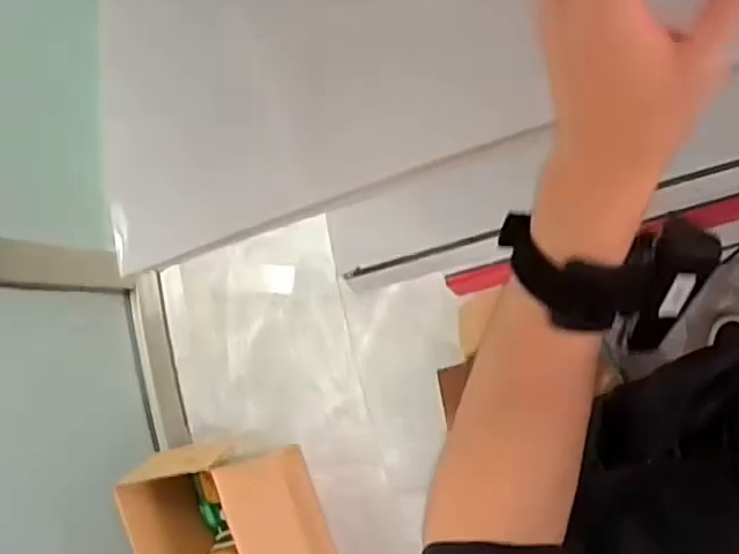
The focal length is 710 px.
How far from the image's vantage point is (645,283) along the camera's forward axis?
31.3 cm

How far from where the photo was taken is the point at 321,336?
73.09 inches

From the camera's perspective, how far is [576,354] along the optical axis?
0.334 metres

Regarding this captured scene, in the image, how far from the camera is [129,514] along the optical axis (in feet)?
5.575

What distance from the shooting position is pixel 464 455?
35.9 cm

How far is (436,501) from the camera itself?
370 mm

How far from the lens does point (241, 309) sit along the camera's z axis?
2.021 m

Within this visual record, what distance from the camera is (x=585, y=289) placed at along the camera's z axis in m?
0.310
